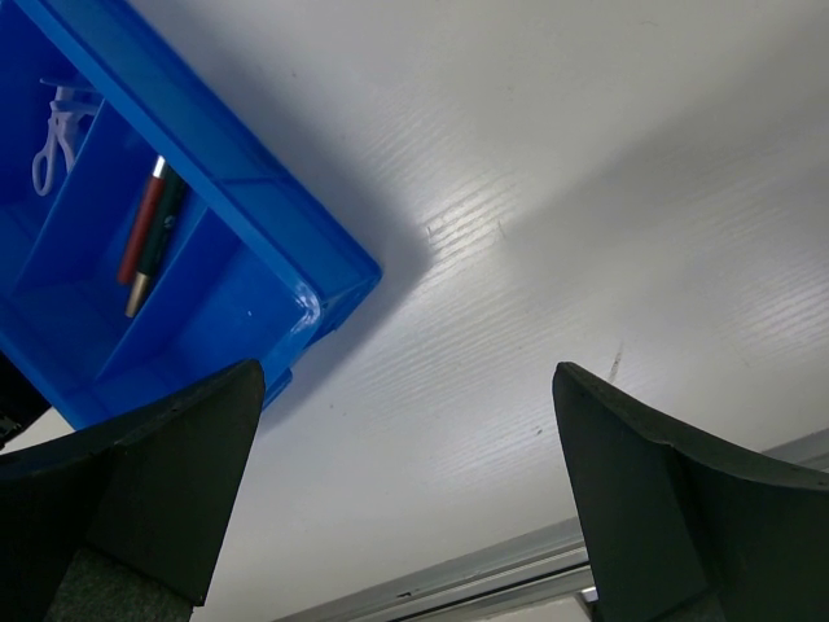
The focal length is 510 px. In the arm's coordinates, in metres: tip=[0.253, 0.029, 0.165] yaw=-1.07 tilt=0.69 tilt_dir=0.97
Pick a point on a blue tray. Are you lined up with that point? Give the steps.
Blue tray: pixel (286, 279)
Spot straight below the gripper: (511, 275)
Offset right in the image ~ -0.088 m
Offset up in the image ~ 0.007 m
Image right, in the arm's axes = (cos(yaw), sin(yaw)) = (cos(-1.07), sin(-1.07)) = (0.480, -0.877)
Image up, in the arm's axes = (-sin(yaw), cos(yaw)) = (0.877, 0.480)
Move = offset right * image right + offset up * image up = -0.088 * (0.480, -0.877) + 0.007 * (0.877, 0.480) = (-0.036, 0.081) m
New position = tip + move = (0.253, 0.029) + (-0.036, 0.081) = (0.217, 0.110) m
Distance to move = sqrt((-0.036)**2 + 0.081**2) = 0.089 m
Lined up (within 0.02 m)? 0.089 >= 0.02, so no
